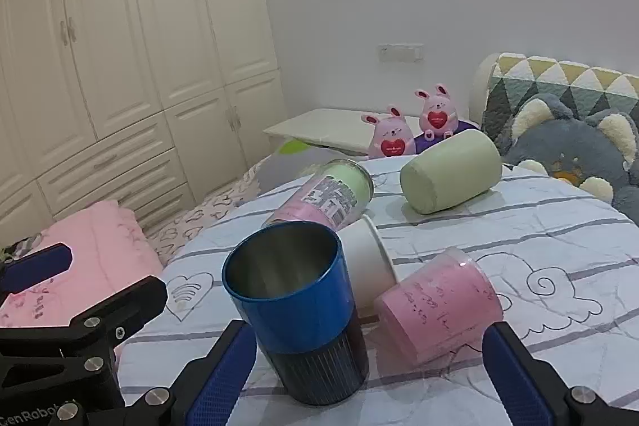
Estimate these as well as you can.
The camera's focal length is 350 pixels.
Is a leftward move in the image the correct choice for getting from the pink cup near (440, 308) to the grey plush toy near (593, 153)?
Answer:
no
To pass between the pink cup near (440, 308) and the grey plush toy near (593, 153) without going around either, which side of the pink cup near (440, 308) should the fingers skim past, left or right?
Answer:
right
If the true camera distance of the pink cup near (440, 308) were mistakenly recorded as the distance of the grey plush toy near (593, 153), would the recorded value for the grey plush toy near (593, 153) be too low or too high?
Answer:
too low
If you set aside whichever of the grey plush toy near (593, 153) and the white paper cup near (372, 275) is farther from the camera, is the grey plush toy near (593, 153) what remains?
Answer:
no
